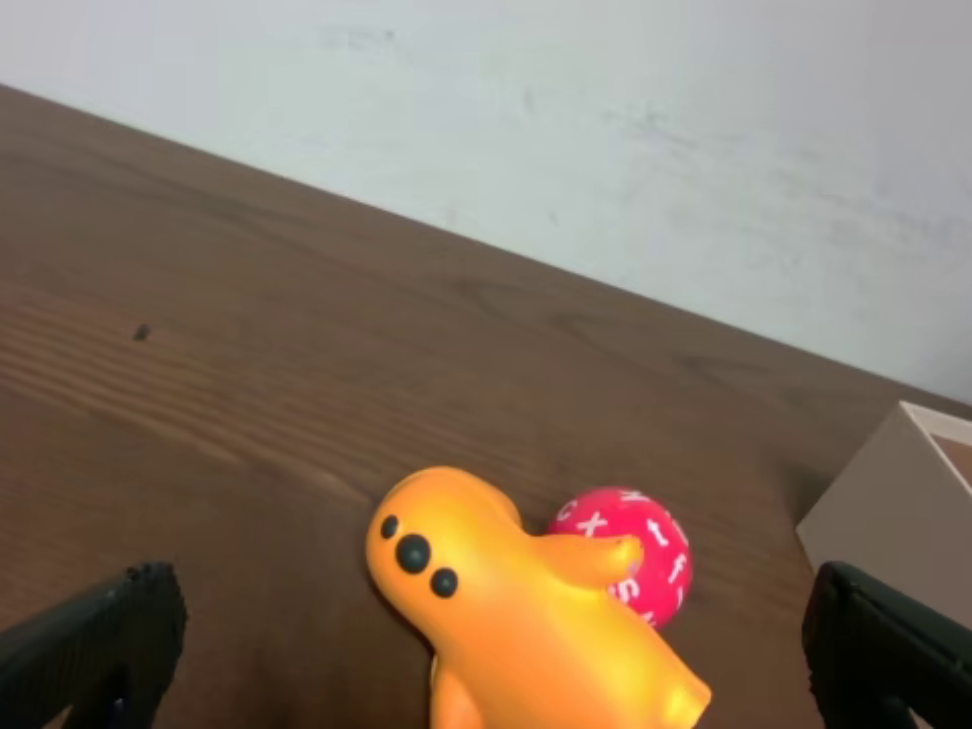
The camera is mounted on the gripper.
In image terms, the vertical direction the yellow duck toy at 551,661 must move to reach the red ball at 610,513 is up.
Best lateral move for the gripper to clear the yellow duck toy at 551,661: left.
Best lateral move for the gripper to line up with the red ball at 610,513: right.
